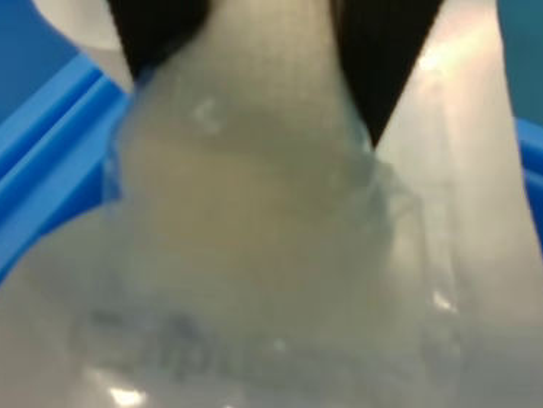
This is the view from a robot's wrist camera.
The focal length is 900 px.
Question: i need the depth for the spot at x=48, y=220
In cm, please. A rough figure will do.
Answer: 19 centimeters

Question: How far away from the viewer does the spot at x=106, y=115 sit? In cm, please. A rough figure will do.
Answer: 21 centimeters

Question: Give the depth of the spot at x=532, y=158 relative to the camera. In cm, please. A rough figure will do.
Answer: 20 centimeters

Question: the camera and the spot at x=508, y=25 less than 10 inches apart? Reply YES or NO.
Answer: NO

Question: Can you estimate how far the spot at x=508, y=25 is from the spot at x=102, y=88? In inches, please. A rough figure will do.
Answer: 9 inches

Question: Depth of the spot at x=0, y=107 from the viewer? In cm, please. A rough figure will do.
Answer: 29 centimeters

